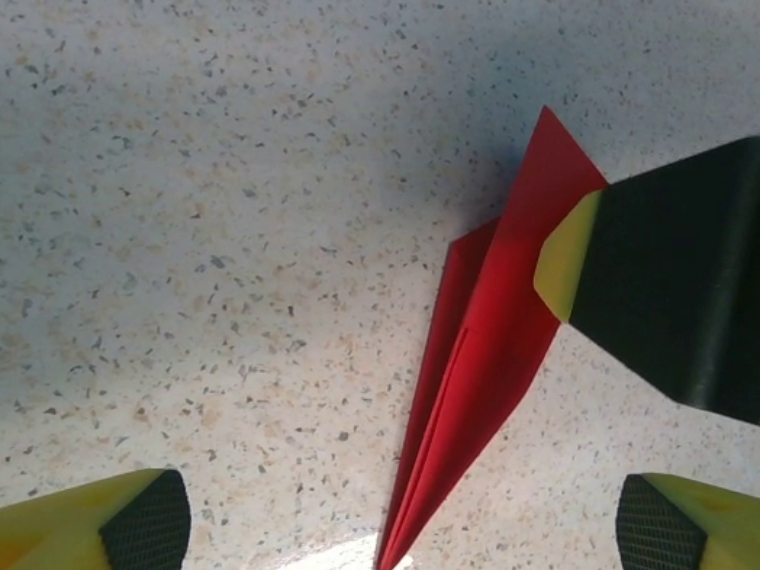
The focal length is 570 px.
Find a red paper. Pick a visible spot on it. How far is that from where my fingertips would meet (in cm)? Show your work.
Where the fingertips would meet: pixel (402, 501), depth ≈ 9.3 cm
Red paper: pixel (492, 329), depth ≈ 22.4 cm
Ahead = object depth - fingertip depth = 22.4 - 9.3 = 13.1 cm
Right of the fingertips ≈ 3.8 cm
Down from the fingertips ≈ -2.0 cm
Total distance = √(ahead² + right² + down²) = √(13.1² + 3.8² + (-2.0)²) = 13.8 cm
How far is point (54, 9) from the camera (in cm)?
16.5
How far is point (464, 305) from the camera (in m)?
0.225
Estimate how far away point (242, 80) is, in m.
0.194
